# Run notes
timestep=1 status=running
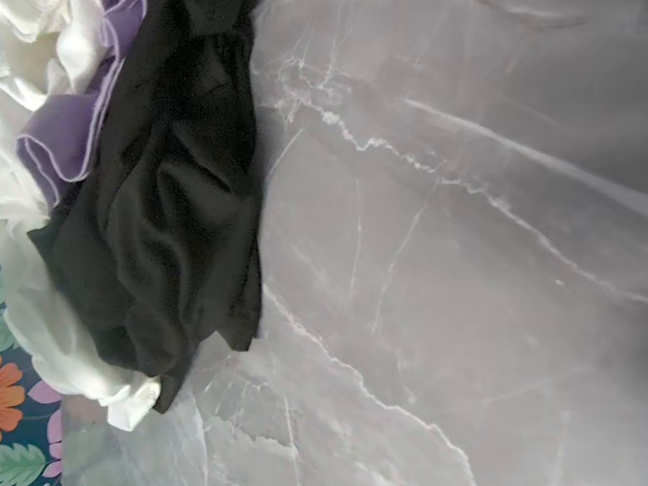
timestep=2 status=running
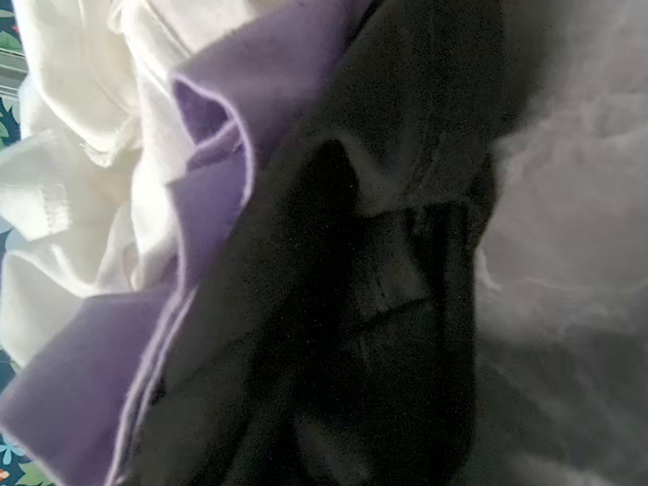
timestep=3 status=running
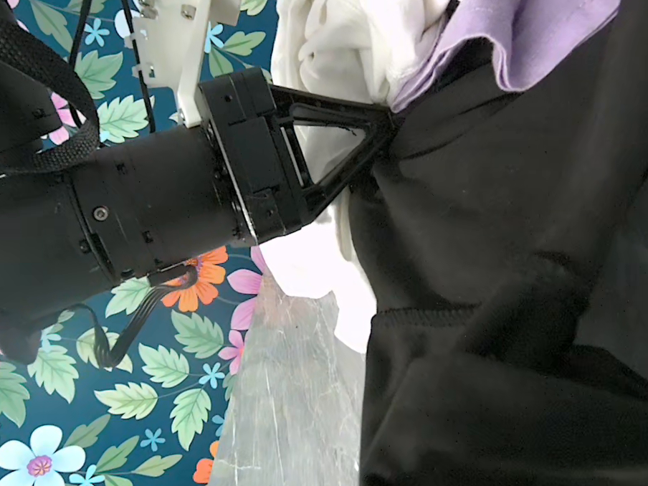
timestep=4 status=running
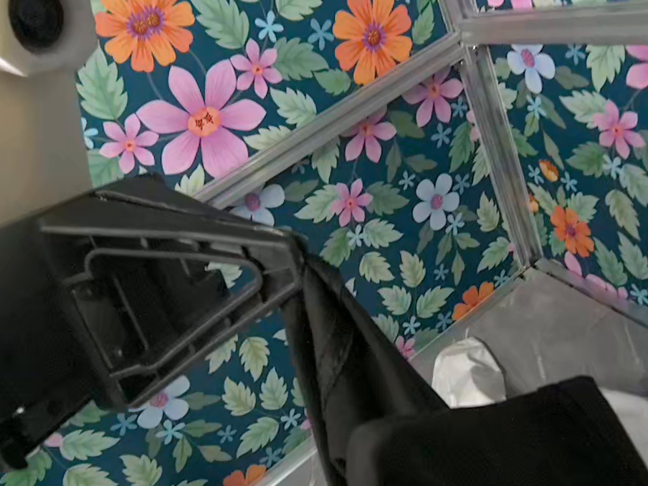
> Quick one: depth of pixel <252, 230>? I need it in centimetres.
15.1 cm.
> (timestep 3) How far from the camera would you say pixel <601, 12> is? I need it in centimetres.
17.2 cm.
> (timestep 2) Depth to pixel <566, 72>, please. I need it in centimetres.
9.0 cm.
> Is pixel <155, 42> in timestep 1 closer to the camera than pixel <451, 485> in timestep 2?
Nope.
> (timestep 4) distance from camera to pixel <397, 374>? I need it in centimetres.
14.8 cm.
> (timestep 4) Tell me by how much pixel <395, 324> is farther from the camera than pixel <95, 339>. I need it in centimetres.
66.8 cm.
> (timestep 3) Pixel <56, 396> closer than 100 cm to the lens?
Yep.
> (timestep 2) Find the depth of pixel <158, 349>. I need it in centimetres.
10.4 cm.
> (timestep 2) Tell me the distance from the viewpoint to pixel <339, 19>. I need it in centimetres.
10.5 cm.
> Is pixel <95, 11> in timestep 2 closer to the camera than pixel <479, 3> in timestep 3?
Yep.
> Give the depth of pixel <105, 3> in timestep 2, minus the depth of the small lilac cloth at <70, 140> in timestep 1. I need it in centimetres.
-8.7 cm.
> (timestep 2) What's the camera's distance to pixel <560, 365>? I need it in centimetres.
8.4 cm.
